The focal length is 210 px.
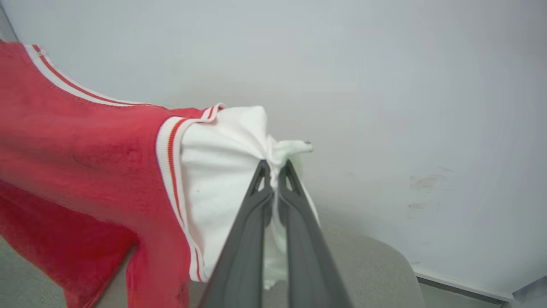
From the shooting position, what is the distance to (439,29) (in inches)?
14.94

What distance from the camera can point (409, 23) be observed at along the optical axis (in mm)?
386

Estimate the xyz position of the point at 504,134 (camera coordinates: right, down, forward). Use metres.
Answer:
(0.539, -0.042, 0.454)

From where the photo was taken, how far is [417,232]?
68.0 cm

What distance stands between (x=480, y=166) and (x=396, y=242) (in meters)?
0.37

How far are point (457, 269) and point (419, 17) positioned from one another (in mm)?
868

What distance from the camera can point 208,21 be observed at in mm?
464

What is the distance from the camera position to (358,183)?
0.62 m

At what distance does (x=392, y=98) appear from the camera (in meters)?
0.47

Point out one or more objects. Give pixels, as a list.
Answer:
- garment [86, 149]

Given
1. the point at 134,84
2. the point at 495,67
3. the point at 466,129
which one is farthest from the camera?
the point at 134,84

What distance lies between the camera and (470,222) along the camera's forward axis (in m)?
0.61

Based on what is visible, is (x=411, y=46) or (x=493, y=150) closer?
(x=411, y=46)

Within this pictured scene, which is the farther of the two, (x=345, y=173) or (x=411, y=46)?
(x=345, y=173)

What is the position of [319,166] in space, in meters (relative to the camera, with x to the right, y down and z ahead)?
(0.140, 0.043, 0.617)

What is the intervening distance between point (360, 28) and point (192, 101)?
456 millimetres

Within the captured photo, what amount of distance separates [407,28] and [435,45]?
65 millimetres

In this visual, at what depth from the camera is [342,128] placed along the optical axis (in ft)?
1.76
